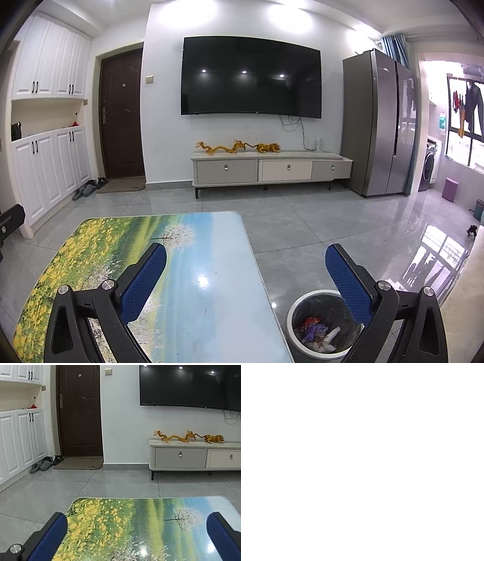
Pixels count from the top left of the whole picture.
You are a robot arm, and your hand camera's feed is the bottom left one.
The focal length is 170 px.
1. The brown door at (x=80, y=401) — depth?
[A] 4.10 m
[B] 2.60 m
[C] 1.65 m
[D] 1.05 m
B
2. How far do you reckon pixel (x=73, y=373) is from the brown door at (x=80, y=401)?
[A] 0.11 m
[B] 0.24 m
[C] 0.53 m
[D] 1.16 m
C
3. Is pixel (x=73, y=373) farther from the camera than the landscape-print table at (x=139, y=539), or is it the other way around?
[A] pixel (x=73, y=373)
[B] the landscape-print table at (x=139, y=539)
A
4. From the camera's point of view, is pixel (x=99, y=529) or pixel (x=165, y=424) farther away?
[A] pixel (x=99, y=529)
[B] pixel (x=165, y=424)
B
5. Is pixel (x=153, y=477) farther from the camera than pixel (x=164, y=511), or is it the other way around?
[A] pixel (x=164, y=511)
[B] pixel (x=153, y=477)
B
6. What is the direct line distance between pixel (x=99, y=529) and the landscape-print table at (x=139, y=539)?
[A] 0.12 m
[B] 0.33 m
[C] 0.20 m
A
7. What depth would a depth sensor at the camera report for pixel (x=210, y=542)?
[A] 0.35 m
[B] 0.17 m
A
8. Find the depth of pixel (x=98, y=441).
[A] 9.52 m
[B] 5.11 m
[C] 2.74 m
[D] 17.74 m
C
